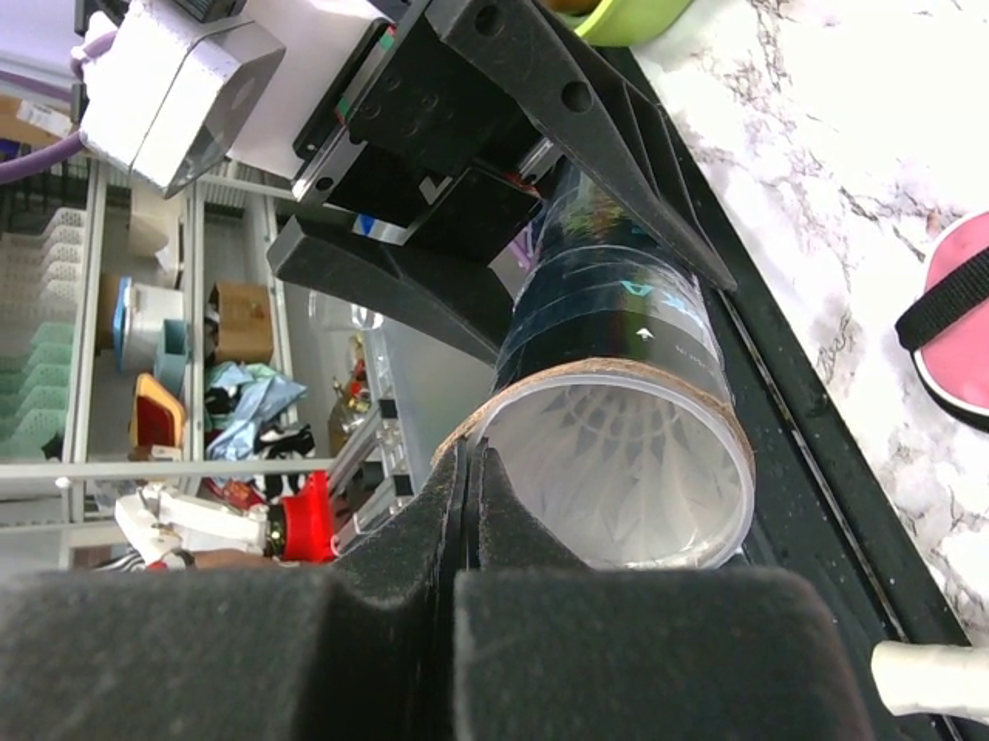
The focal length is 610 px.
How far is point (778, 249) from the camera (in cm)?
38.1
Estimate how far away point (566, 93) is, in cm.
17.5
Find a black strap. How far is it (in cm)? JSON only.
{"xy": [963, 289], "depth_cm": 27.0}
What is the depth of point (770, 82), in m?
0.391
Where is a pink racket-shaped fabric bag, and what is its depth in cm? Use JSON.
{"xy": [943, 331], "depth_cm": 28.0}
